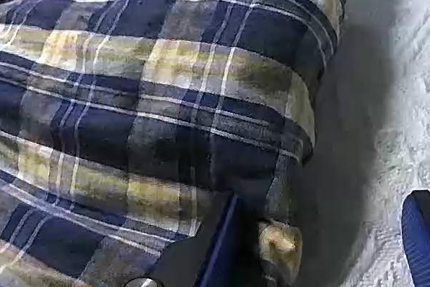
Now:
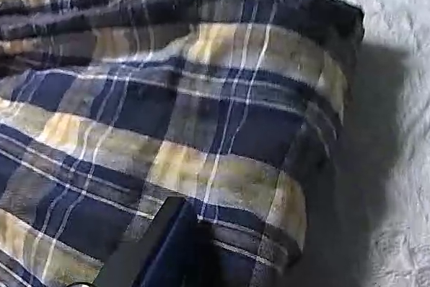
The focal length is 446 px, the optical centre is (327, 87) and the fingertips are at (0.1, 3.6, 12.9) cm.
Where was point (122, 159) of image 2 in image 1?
[118, 63]
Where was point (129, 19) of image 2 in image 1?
out of view
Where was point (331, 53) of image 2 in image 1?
out of view
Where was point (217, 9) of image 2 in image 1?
out of view
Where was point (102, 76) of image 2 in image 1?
out of view
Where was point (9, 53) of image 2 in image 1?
out of view
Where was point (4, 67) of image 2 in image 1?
out of view
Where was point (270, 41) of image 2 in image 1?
out of view
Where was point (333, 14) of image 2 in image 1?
out of view
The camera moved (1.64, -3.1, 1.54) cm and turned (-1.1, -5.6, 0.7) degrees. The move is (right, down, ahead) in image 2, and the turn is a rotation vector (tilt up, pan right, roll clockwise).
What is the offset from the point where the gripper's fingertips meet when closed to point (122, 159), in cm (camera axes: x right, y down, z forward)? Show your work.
Same point in image 1: (118, 63)
Lens distortion: too large to triangulate
Estimated depth: about 12.6 cm
Right of the camera: about -6.3 cm
Down from the camera: about 2.2 cm
Offset = (right, down, depth) - fingertips = (-6.3, 2.2, 12.6) - (0.1, 3.6, 12.9) = (-6.4, -1.4, -0.3) cm
Would closing now pinch that exact spot? no
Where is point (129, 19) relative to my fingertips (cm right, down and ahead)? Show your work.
Same point in image 1: out of view, so can't triangulate
Estimated depth: about 14.8 cm
Right of the camera: about -7.1 cm
Down from the camera: about -2.5 cm
Offset = (right, down, depth) - fingertips = (-7.1, -2.5, 14.8) - (0.1, 3.6, 12.9) = (-7.2, -6.1, 1.9) cm
Would closing now pinch that exact spot? no
